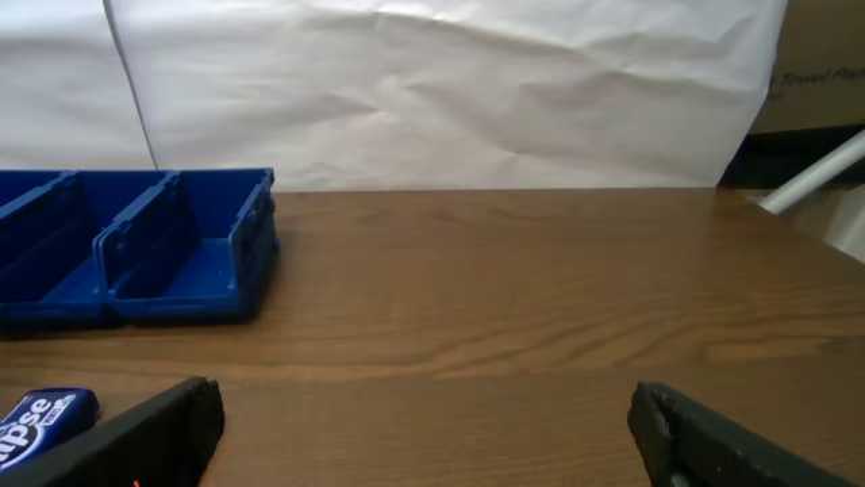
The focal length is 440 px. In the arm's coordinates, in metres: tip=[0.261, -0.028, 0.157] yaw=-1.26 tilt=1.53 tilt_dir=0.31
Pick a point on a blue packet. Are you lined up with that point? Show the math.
Blue packet: pixel (56, 413)
Going straight down, the gripper lands: below the picture
Error right in the picture ~ -0.221 m
Error up in the picture ~ 0.100 m
Picture right, in the arm's axes = (cos(yaw), sin(yaw)) = (cos(-1.26), sin(-1.26)) = (0.306, -0.952)
Picture up, in the arm's axes = (-sin(yaw), cos(yaw)) = (0.952, 0.306)
Move = error right * picture right + error up * picture up = -0.221 * (0.306, -0.952) + 0.100 * (0.952, 0.306) = (0.028, 0.241) m
New position = tip + move = (0.261, -0.028) + (0.028, 0.241) = (0.289, 0.213) m
Length of the move = sqrt(0.028**2 + 0.241**2) = 0.243 m
Lined up (within 0.02 m)? 0.243 >= 0.02, so no
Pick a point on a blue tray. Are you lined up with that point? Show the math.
Blue tray: pixel (133, 244)
Going straight down, the gripper lands: below the picture
Error right in the picture ~ -0.246 m
Error up in the picture ~ 0.237 m
Picture right, in the arm's axes = (cos(yaw), sin(yaw)) = (cos(-1.26), sin(-1.26)) = (0.306, -0.952)
Picture up, in the arm's axes = (-sin(yaw), cos(yaw)) = (0.952, 0.306)
Move = error right * picture right + error up * picture up = -0.246 * (0.306, -0.952) + 0.237 * (0.952, 0.306) = (0.150, 0.307) m
New position = tip + move = (0.261, -0.028) + (0.150, 0.307) = (0.411, 0.279) m
Length of the move = sqrt(0.150**2 + 0.307**2) = 0.342 m
Lined up (within 0.02 m)? 0.342 >= 0.02, so no
